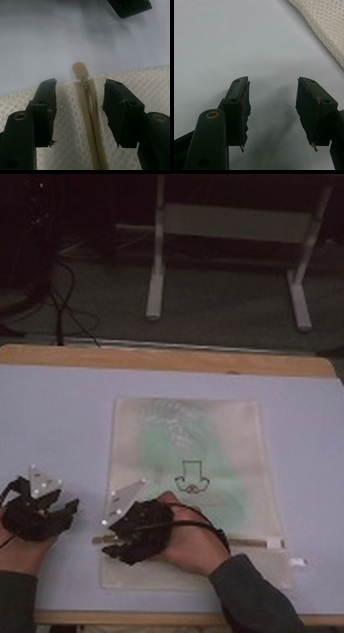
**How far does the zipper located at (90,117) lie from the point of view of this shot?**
12.2 cm

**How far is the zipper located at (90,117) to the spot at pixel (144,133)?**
5.5 cm

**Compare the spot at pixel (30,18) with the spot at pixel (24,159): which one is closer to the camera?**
the spot at pixel (24,159)

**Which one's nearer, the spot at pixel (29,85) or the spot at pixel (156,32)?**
the spot at pixel (29,85)

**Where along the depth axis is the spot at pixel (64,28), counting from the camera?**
14.9 cm

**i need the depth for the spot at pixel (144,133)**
7.1 cm

